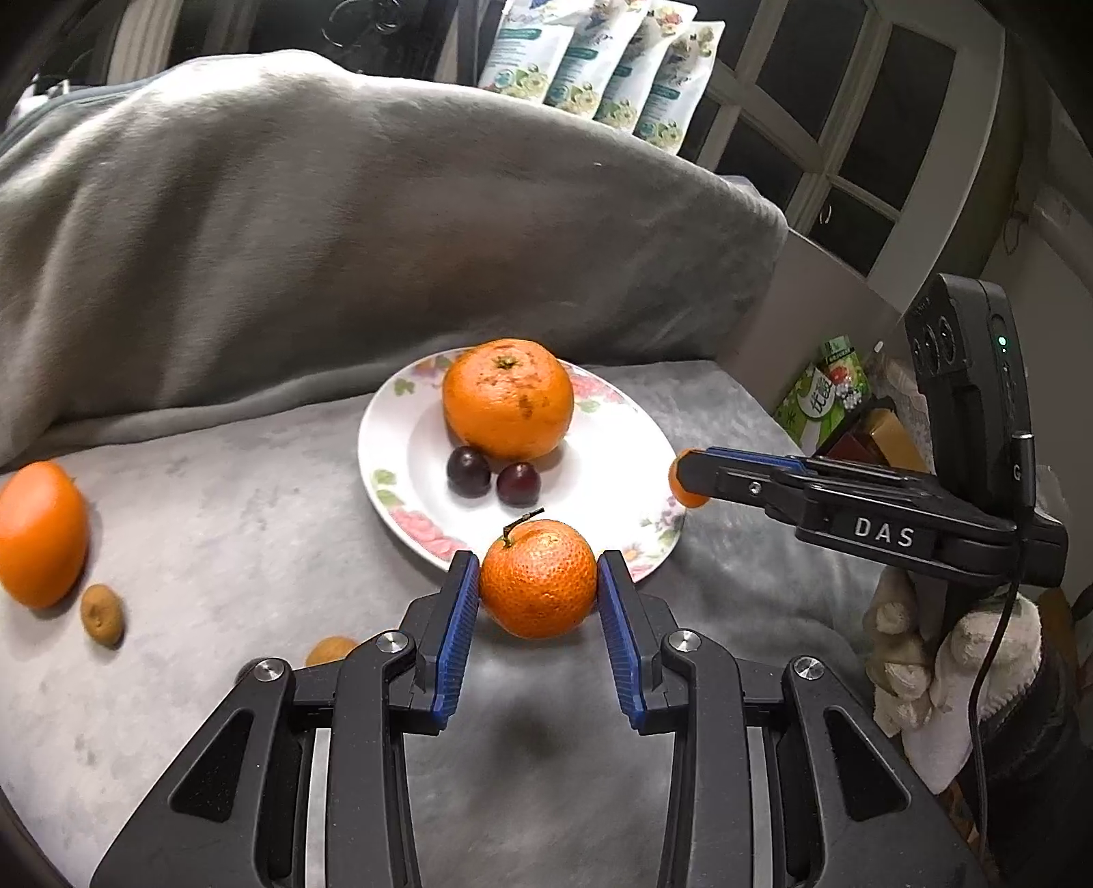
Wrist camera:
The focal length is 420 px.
<question>If a pointer moved straight across the picture from left to right, would it pass the small brown fruit at (x=332, y=649) before the small orange fruit at (x=506, y=390)?</question>
<answer>Yes.</answer>
<question>Of the two ends of the x-interval covering the small orange fruit at (x=506, y=390) and the small brown fruit at (x=332, y=649), which, left or right, is set by the small orange fruit at (x=506, y=390)?</question>
<answer>Right.</answer>
